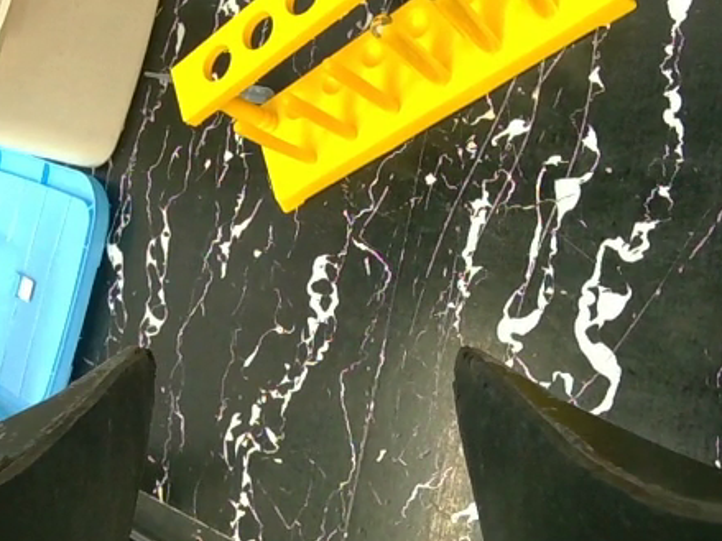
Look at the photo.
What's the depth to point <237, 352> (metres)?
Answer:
0.448 metres.
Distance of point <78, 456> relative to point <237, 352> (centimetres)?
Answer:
35.6 centimetres.
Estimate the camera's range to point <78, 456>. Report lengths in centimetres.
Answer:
9.6 centimetres.
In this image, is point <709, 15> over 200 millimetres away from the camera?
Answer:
Yes.
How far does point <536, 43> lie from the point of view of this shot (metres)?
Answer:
0.351 metres.
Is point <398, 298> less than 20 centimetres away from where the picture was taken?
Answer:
No.
